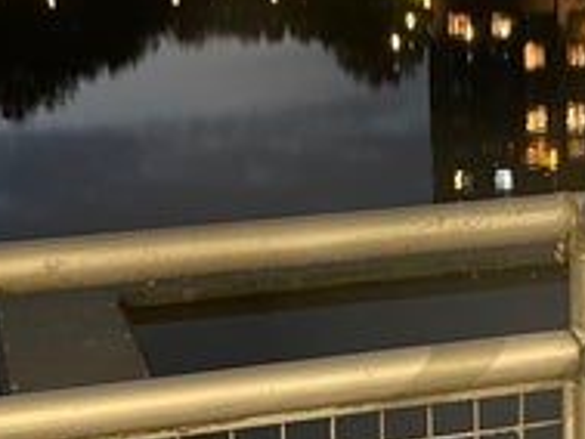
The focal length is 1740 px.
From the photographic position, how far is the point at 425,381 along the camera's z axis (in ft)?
10.3

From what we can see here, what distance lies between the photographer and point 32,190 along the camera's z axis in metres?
45.6

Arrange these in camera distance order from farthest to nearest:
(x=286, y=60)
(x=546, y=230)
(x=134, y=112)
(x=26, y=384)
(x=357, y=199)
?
(x=286, y=60) > (x=134, y=112) > (x=357, y=199) > (x=26, y=384) > (x=546, y=230)

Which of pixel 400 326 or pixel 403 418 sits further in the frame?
pixel 400 326

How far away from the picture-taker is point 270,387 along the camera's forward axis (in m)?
3.07

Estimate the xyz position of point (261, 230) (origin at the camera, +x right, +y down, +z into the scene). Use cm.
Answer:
(-5, 2, 313)

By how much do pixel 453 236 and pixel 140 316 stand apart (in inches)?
839

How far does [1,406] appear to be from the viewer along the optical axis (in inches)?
115

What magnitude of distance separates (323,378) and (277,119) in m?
56.6

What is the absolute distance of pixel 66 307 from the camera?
2248 centimetres

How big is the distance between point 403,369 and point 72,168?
46.2 m

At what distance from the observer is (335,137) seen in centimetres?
5489

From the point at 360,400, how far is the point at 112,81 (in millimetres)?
68839

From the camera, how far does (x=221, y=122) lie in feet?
193

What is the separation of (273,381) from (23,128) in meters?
55.6

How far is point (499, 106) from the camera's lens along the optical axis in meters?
58.2

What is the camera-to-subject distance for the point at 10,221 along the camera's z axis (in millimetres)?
40774

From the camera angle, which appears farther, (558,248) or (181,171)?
(181,171)

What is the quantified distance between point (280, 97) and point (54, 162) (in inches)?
649

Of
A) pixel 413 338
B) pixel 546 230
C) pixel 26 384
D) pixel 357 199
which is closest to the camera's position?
pixel 546 230

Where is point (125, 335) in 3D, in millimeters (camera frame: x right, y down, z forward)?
(-1905, 1336, 20654)

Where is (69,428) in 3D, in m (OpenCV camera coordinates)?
(-0.36, 0.34, 2.96)

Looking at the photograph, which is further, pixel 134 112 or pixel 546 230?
pixel 134 112
